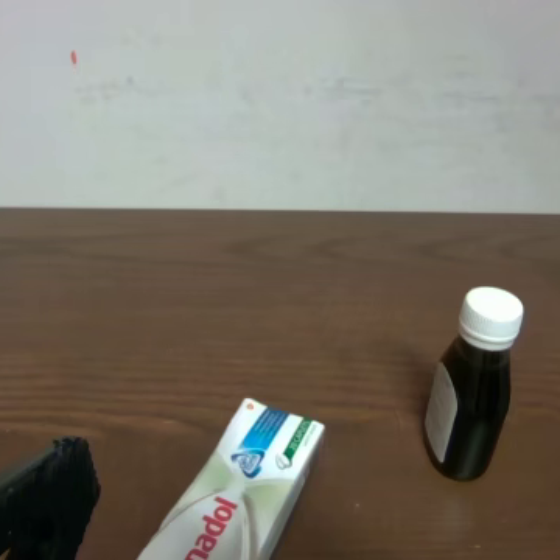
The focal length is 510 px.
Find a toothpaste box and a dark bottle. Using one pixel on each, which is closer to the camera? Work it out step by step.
Toothpaste box: at (227, 518), depth ≈ 23.4 cm
Dark bottle: at (469, 397), depth ≈ 26.6 cm
Depths: 23.4 < 26.6
Answer: toothpaste box
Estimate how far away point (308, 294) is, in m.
0.463
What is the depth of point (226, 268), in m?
0.500
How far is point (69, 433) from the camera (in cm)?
31.4
